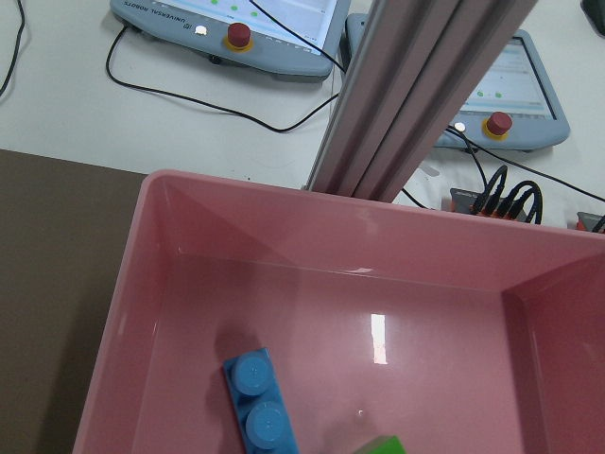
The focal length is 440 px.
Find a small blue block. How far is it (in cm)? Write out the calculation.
Position in the image: (263, 420)
Edges: (236, 413), (282, 400)
Size in pixels = sqrt((282 - 236)**2 + (413 - 400)**2) = 48 px
Physical size ~ 3.1 cm
Depth = focal length * physical size / size in pixels = 440 * 3.1 / 48 = 28.4 cm
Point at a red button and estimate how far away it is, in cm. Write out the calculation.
Position in the image: (238, 32)
Edges: (239, 23), (239, 46)
Size in pixels = 46 - 23 = 23 px
Physical size ~ 2.9 cm
Depth = focal length * physical size / size in pixels = 440 * 2.9 / 23 = 55.5 cm
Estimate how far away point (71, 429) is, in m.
0.282
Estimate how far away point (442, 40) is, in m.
0.205
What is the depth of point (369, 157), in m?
0.283
